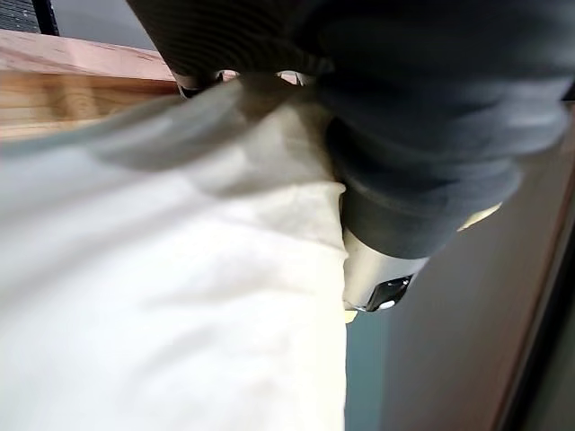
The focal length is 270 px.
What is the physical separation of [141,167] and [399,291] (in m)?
0.114

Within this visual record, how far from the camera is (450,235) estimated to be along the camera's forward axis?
0.296 ft

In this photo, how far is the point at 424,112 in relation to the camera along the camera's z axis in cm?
6.1

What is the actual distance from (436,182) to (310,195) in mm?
41

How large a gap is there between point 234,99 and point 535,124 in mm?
92

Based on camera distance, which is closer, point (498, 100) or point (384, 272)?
point (498, 100)

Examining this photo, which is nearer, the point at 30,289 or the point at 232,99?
the point at 30,289

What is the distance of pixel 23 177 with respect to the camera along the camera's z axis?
80 millimetres

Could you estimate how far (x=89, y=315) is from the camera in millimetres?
71

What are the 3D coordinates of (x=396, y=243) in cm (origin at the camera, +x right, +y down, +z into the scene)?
(3.5, 0.7, 9.5)

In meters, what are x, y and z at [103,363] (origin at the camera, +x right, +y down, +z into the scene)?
(-0.050, 0.036, 0.071)

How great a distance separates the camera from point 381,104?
64 mm

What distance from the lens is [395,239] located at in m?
0.094

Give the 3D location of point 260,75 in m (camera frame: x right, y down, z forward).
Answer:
(-0.014, -0.057, 0.105)

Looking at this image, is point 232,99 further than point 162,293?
Yes

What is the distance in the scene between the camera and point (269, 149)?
0.098m

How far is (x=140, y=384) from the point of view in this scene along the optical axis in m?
0.075

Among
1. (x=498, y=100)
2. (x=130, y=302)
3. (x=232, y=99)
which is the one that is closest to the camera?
(x=498, y=100)

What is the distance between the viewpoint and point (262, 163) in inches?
3.81

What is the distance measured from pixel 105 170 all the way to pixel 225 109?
46 millimetres

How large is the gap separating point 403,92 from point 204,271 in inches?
2.96

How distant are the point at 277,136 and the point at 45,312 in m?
0.083

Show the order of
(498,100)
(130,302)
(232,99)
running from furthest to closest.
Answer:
(232,99) → (130,302) → (498,100)
